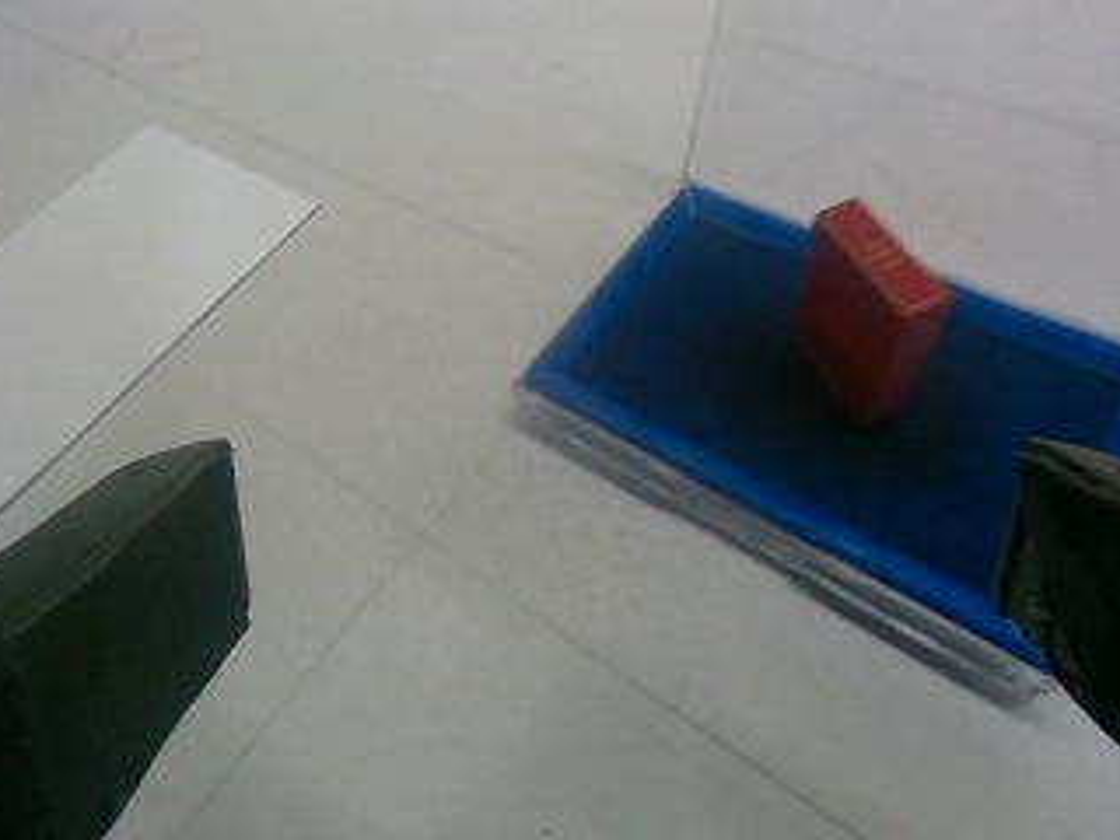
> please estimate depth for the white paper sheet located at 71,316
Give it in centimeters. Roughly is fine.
Maybe 26 centimeters.
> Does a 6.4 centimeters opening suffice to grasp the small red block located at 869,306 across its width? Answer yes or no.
yes
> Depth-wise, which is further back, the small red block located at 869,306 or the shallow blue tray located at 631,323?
That's the shallow blue tray.
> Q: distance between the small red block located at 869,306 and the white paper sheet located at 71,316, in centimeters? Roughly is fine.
They're about 25 centimeters apart.
